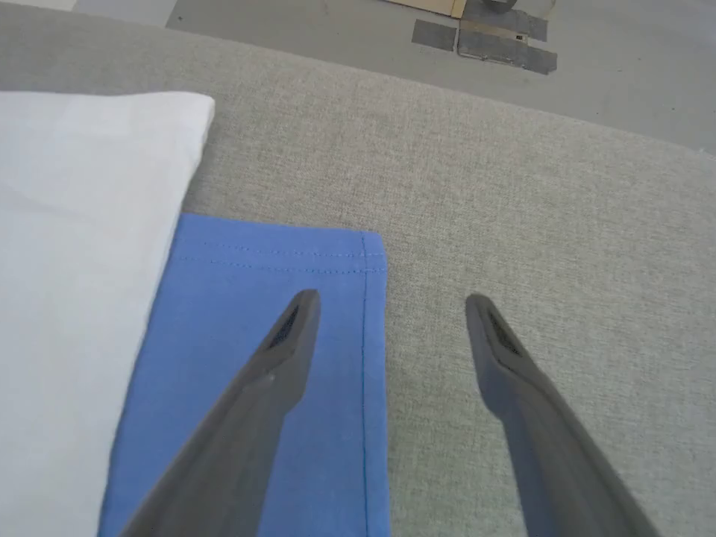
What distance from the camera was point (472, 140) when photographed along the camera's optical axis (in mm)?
166

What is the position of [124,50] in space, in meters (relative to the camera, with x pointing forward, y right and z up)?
(0.177, -0.113, 0.105)

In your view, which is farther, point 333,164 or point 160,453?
point 333,164

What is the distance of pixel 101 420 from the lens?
0.124 m

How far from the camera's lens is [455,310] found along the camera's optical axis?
13.9 cm

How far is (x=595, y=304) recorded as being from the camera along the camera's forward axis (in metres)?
0.142

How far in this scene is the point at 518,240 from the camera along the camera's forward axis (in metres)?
0.149

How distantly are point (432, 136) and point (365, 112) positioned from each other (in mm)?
33

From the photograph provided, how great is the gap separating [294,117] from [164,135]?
54 millimetres

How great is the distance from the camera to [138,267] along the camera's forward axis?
138 millimetres

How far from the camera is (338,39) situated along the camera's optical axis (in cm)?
61.2

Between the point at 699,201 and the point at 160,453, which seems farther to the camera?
the point at 699,201

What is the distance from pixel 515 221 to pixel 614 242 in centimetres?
4.4

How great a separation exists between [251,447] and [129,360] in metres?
0.087

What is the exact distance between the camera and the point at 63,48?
175 millimetres

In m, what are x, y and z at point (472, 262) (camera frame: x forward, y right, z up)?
(0.146, 0.047, 0.003)

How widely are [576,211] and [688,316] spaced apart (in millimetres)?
63

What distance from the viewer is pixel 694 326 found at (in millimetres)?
141

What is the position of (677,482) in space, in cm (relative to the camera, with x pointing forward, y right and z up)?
(12.4, 11.7, -7.9)

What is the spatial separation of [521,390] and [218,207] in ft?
0.415
